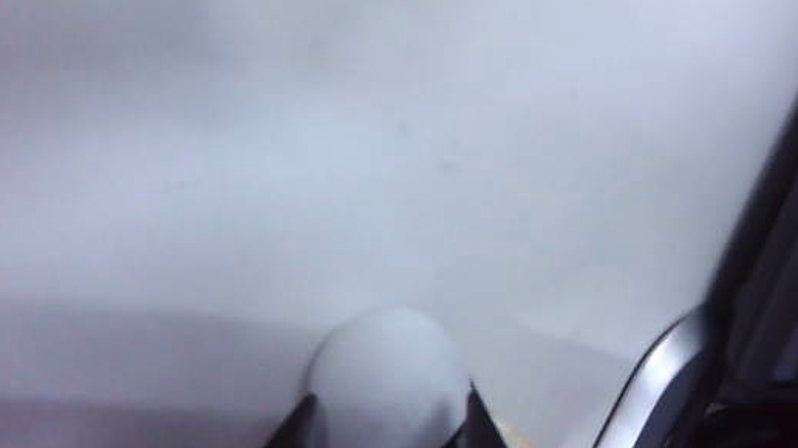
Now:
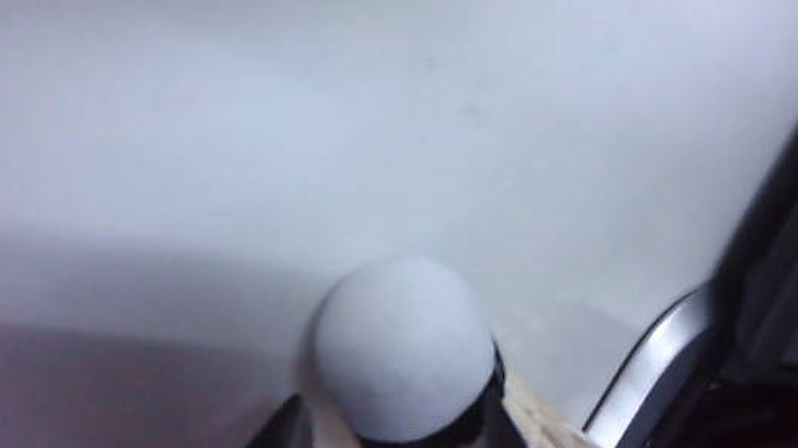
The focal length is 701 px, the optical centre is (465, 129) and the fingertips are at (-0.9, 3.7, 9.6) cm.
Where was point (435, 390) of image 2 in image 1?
[415, 433]
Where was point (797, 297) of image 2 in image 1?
[780, 316]
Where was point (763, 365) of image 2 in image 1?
[753, 382]
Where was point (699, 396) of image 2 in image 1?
[698, 420]
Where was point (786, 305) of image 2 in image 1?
[770, 324]
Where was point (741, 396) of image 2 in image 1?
[744, 415]
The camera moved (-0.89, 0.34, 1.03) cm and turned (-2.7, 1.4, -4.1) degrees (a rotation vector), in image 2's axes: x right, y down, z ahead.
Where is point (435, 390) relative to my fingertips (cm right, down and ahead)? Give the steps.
In image 1: (415, 433)
Lens distortion: small
Corrected for the turn = (415, 433) rotated by (2.7, -1.4, 4.1) degrees = (379, 390)
Disparity in x = 379 − 435 = -56 px
Pixels from centre = 379 − 465 = -86 px
Depth = (focal length × move right − pixels from centre × move ahead) / disparity = (701 × (-0.89) − (-86) × 1.03) / (-56) = (-623.89 − (-88.58)) / (-56) = -535.31 / (-56) = 9.6 cm
Right of the camera = (x − centre x) × depth / focal length = (435 − 465) × 9.6 / 701 = -0.4 cm
Down from the camera = (y − centre y) × depth / focal length = (390 − 129) × 9.6 / 701 = 3.6 cm
Offset = (right, down, depth) − fingertips = (-0.4, 3.6, 9.6) − (-0.9, 3.7, 9.6) = (0.5, -0.1, 0.0) cm
Between the fingers? yes
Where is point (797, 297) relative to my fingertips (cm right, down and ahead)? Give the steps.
In image 1: (780, 316)
Lens distortion: small
Corrected for the turn = (780, 316) rotated by (2.7, -1.4, 4.1) degrees = (743, 300)
Disparity in x = 743 − 797 = -54 px
Pixels from centre = 743 − 465 = 278 px
Depth = (focal length × move right − pixels from centre × move ahead) / disparity = (701 × (-0.89) − 278 × 1.03) / (-54) = (-623.89 − 286.34) / (-54) = -910.23 / (-54) = 16.9 cm
Right of the camera = (x − centre x) × depth / focal length = (797 − 465) × 16.9 / 701 = 8.0 cm
Down from the camera = (y − centre y) × depth / focal length = (297 − 129) × 16.9 / 701 = 4.1 cm
Offset = (right, down, depth) − fingertips = (8.0, 4.1, 16.9) − (-0.9, 3.7, 9.6) = (8.9, 0.4, 7.3) cm
Between the fingers? no
